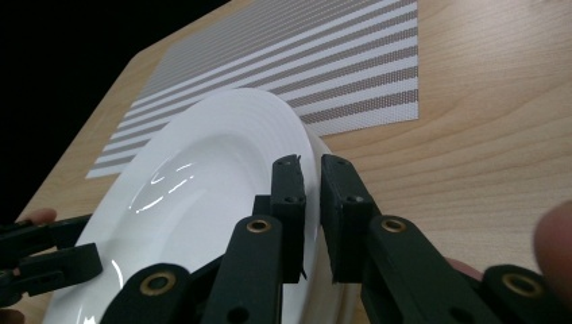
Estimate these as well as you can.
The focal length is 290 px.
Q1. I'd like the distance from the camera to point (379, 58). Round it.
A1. roughly 23 centimetres

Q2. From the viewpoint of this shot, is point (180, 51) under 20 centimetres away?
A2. no

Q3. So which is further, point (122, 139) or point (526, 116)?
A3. point (122, 139)

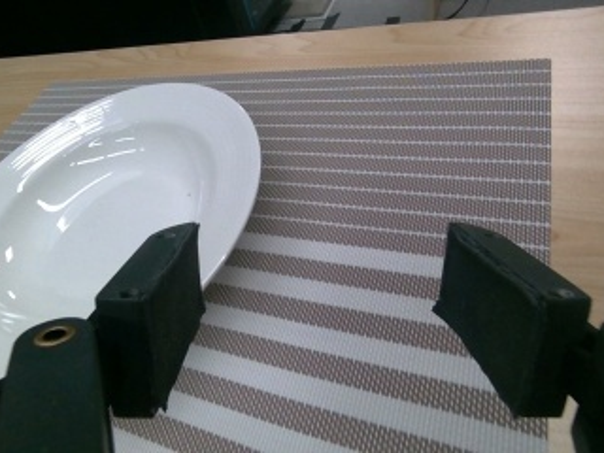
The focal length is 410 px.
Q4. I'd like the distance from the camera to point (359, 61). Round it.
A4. roughly 31 centimetres

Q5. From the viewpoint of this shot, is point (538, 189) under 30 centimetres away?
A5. yes

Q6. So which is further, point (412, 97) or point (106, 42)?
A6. point (106, 42)

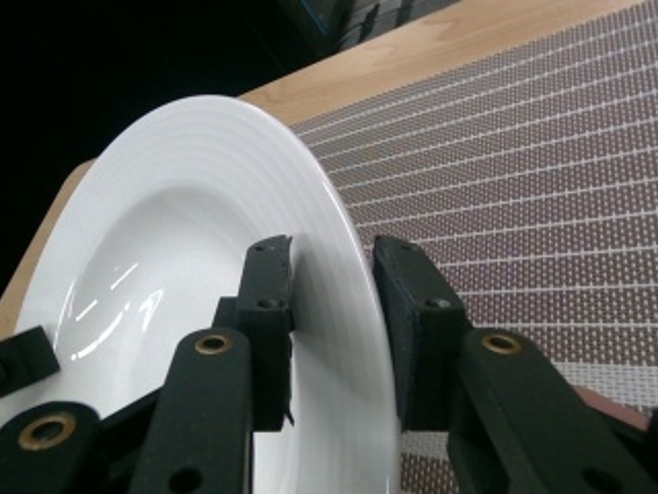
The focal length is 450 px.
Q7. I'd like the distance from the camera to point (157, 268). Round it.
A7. roughly 19 centimetres

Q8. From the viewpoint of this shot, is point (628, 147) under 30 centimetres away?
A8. yes

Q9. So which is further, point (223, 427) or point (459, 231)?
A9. point (459, 231)

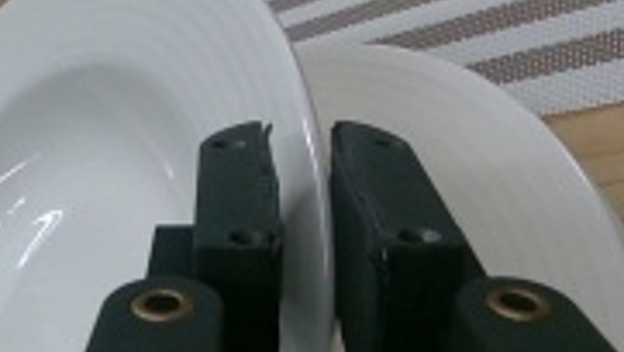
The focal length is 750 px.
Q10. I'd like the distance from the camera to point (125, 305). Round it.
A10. roughly 7 centimetres

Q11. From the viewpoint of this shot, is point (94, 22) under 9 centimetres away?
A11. no

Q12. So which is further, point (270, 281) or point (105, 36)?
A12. point (105, 36)

